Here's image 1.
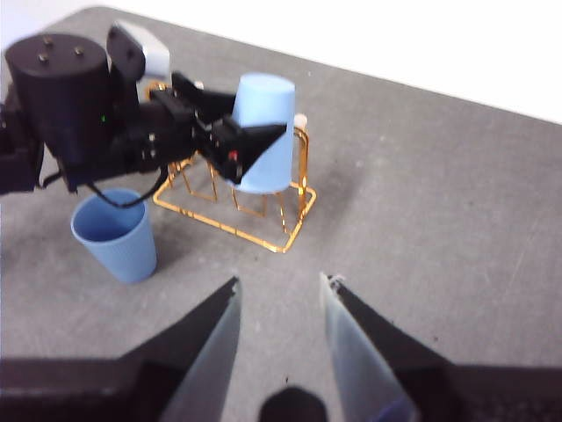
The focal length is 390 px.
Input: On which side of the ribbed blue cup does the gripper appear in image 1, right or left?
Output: right
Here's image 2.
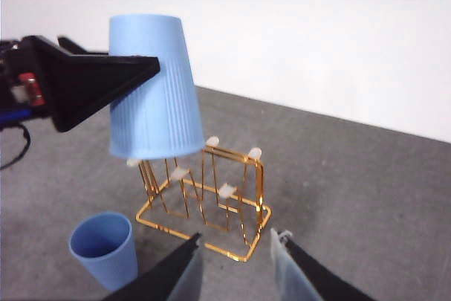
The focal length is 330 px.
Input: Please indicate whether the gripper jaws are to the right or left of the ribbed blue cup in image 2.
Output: right
